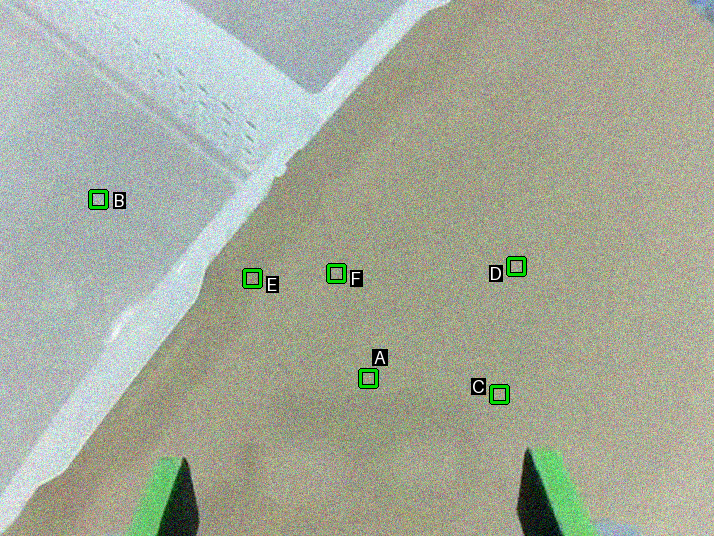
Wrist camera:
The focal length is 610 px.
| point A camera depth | 263mm |
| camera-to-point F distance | 269mm |
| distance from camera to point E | 263mm |
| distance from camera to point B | 256mm |
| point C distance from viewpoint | 271mm |
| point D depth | 284mm |
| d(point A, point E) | 67mm |
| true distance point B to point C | 202mm |
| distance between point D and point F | 86mm |
